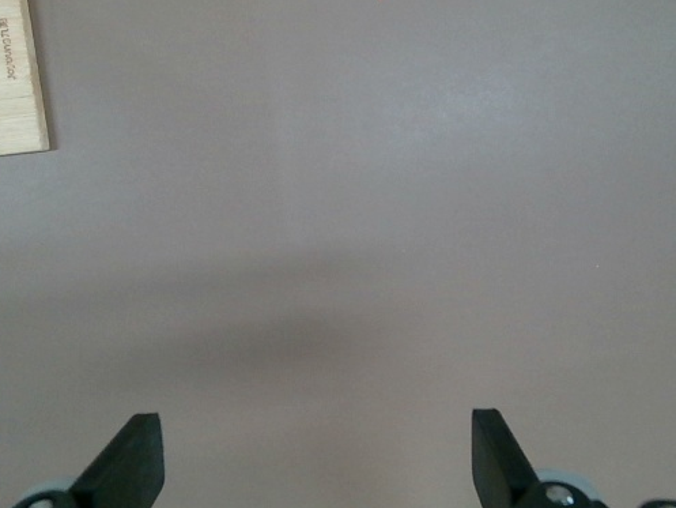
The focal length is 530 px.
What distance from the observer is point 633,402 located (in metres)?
0.66

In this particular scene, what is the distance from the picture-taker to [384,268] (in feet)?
2.12

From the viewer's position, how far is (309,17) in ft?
1.98

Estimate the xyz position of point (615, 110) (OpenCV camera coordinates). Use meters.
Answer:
(0.326, -0.168, 0.598)

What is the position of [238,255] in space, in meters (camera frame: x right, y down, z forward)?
(-0.122, 0.001, 0.654)

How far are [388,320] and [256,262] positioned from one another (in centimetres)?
17.8

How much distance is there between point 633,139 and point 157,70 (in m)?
0.57

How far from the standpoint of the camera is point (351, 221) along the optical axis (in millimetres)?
639

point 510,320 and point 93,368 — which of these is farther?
point 93,368

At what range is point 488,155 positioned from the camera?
61.6cm

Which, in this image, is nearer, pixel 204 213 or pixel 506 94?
pixel 506 94

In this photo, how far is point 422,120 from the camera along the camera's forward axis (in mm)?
614

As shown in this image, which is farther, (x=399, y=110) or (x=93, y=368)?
(x=93, y=368)

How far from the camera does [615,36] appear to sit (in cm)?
58.5

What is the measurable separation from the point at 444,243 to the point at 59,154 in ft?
1.59

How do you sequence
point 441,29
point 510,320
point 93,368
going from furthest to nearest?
1. point 93,368
2. point 510,320
3. point 441,29

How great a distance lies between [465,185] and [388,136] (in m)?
0.11

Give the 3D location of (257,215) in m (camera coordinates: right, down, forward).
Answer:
(-0.098, -0.047, 0.645)

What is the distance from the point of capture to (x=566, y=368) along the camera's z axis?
2.143ft

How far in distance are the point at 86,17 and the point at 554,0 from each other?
55.0 cm

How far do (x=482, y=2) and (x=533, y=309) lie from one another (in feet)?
1.22

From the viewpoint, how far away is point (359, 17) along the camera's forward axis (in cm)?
59.9

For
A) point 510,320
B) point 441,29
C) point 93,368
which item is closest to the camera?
point 441,29
